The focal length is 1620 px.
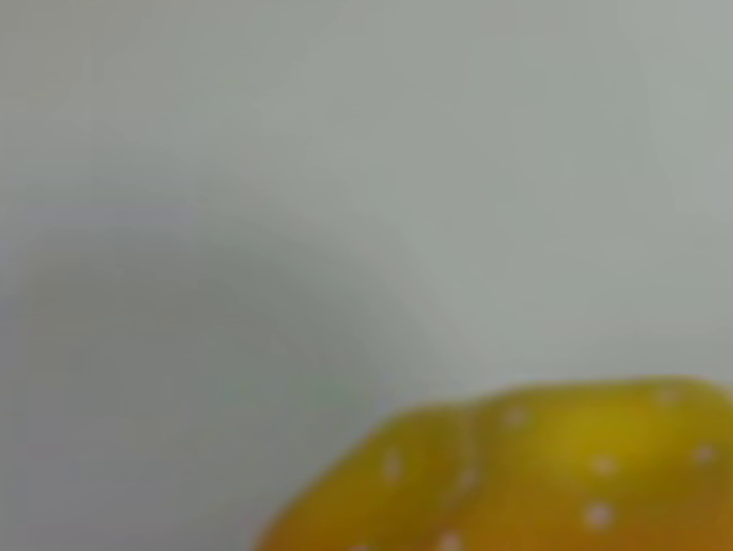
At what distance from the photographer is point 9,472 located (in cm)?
20.4

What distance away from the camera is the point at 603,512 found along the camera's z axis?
105mm

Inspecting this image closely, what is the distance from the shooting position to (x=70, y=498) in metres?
0.203

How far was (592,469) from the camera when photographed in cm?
10.8

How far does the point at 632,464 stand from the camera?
108 mm
